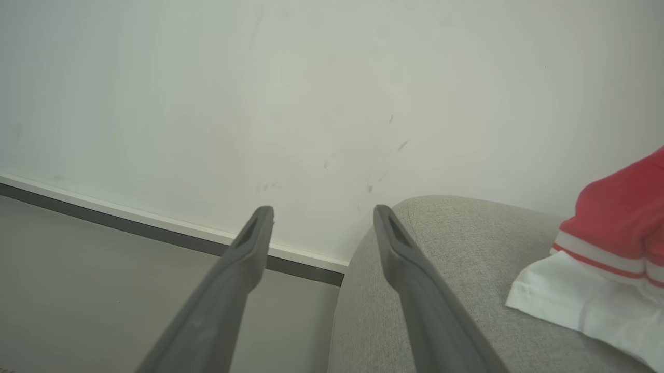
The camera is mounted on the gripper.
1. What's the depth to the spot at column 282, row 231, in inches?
20.4 in
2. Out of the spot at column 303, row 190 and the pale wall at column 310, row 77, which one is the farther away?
the spot at column 303, row 190
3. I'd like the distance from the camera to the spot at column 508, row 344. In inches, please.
5.3 in
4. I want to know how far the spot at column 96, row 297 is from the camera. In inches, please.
16.5 in
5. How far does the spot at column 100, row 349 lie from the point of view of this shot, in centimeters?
35.8 cm
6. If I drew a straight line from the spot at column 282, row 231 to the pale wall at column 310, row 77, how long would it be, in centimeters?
29.1 cm
